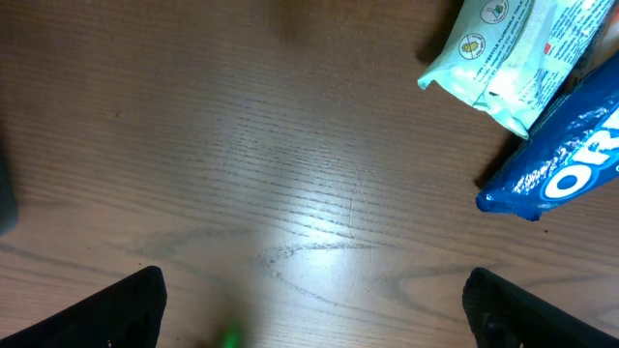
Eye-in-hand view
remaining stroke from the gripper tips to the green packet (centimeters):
10.6
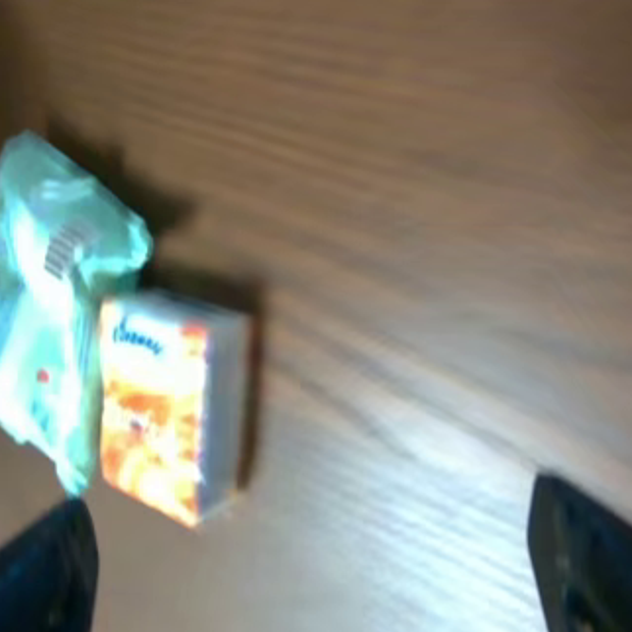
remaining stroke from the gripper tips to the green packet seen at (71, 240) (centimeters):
14.1
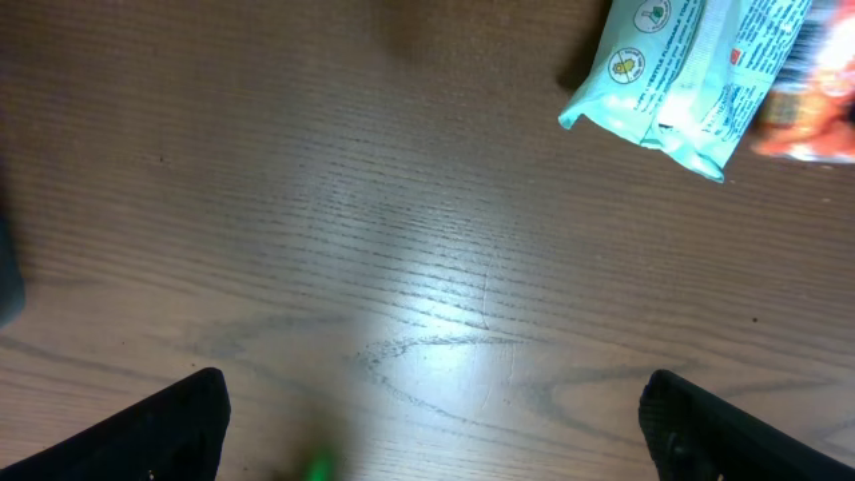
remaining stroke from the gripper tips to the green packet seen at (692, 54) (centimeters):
10.6
